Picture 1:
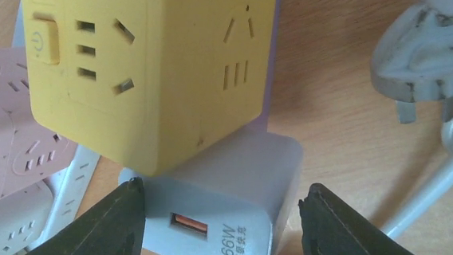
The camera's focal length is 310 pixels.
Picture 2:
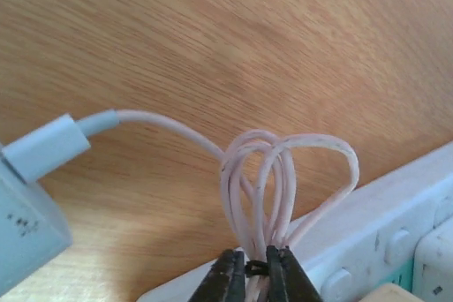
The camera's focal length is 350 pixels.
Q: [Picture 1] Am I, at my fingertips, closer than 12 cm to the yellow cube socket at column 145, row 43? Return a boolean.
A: True
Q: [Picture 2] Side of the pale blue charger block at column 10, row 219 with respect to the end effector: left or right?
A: Left
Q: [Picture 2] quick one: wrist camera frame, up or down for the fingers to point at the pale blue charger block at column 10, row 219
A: Up
